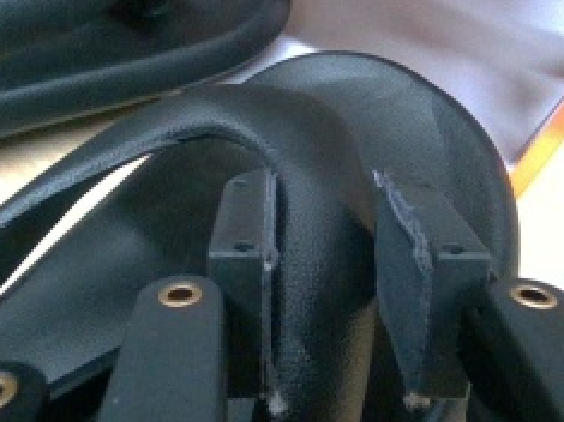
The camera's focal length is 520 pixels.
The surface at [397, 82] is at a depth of 20 centimeters.
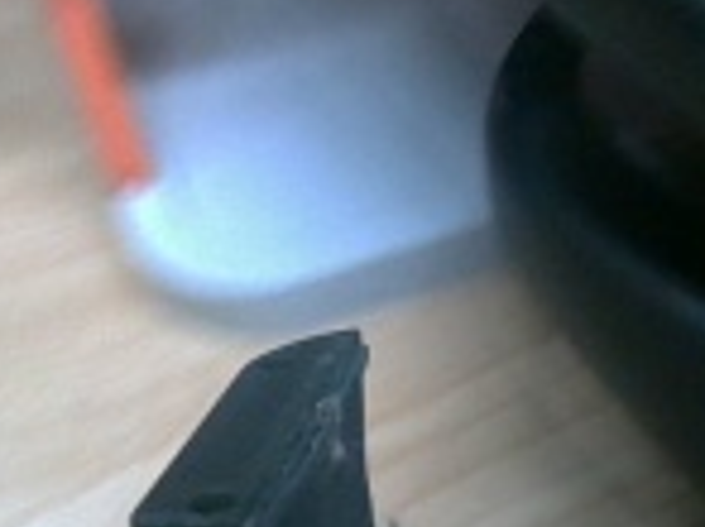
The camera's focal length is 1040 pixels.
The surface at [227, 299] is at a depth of 18 centimeters.
